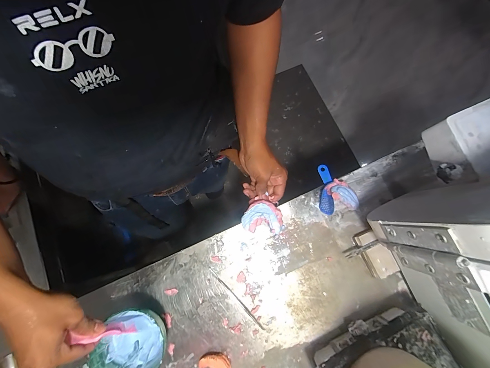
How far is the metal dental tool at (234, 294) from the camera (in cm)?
46.2
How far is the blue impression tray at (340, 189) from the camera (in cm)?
48.7
